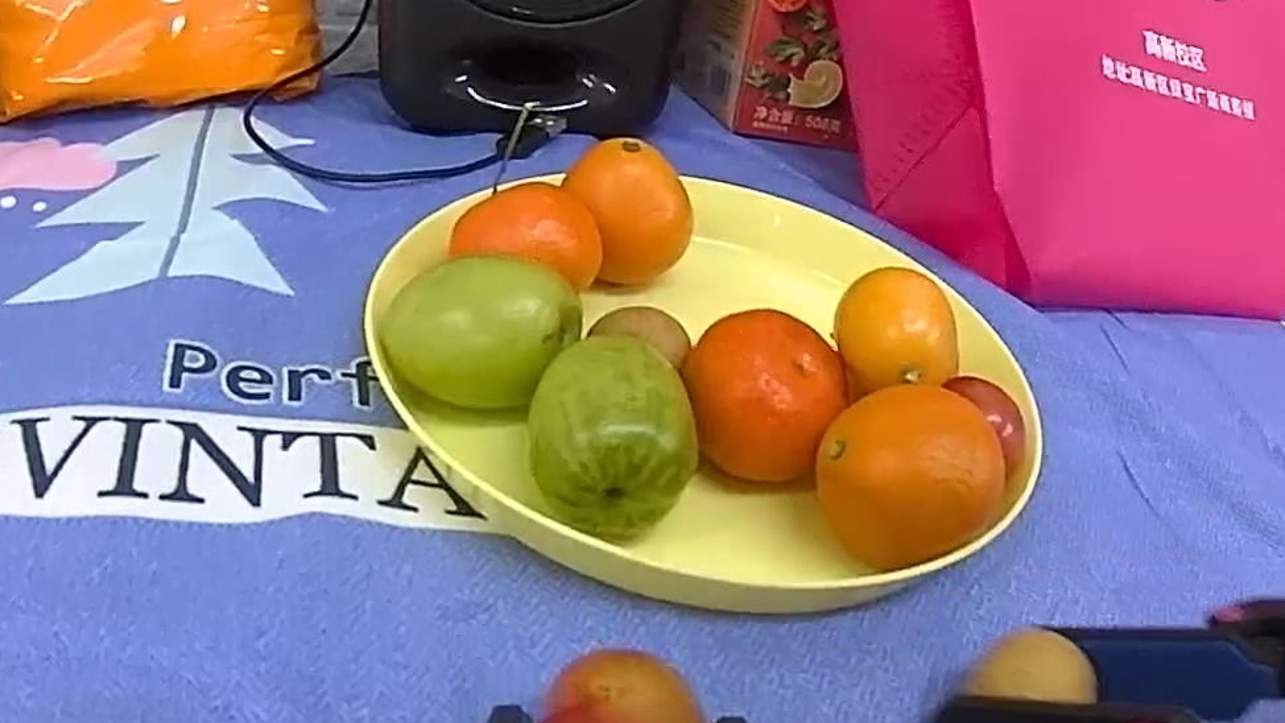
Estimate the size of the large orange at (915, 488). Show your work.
True span ≈ 3.9 cm
Edge pixels: (869, 394), (947, 551)
Apparent span = √((947 − 869)² + (551 − 394)²) = 175 px
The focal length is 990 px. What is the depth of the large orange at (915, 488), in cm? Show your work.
Distance from the camera = focal length × true span / apparent span = 990 × 3.9 / 175 = 22.1 cm
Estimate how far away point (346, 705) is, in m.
0.168
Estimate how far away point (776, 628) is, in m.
0.203
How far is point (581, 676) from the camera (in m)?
0.150
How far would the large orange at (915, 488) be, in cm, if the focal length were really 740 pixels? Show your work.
Distance from the camera = focal length × true span / apparent span = 740 × 3.9 / 175 = 16.5 cm
